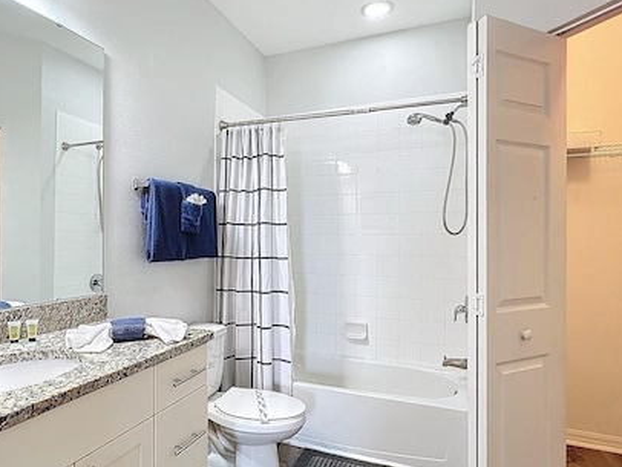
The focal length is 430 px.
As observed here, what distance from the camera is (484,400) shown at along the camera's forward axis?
1.57 metres

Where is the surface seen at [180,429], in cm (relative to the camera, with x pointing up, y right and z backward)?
(-66, -44, -138)

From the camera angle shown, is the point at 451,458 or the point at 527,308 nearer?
the point at 527,308

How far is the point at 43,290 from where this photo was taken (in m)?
1.49

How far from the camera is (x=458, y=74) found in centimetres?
291

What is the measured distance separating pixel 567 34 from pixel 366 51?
154 cm

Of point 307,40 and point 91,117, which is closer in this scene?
point 91,117

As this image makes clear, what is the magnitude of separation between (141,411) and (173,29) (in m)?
1.90

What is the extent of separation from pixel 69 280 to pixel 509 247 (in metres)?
1.66

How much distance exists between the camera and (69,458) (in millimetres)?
939

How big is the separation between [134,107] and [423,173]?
1.86 metres

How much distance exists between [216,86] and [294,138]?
793 mm

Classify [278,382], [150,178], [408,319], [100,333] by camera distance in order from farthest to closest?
1. [408,319]
2. [278,382]
3. [150,178]
4. [100,333]

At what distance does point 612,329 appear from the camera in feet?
8.97

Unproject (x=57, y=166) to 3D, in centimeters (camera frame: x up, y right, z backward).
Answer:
(26, -99, -158)

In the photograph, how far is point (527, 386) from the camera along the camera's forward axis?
5.49 feet

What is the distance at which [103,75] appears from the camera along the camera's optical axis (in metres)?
1.78

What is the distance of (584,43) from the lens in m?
2.81

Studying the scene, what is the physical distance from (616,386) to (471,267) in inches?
70.3

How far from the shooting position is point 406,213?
3.00 metres

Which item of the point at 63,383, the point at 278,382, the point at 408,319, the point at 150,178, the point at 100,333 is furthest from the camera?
the point at 408,319

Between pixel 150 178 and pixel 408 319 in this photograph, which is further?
pixel 408 319

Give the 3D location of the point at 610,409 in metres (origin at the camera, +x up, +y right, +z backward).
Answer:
(-1.05, 1.74, -2.72)
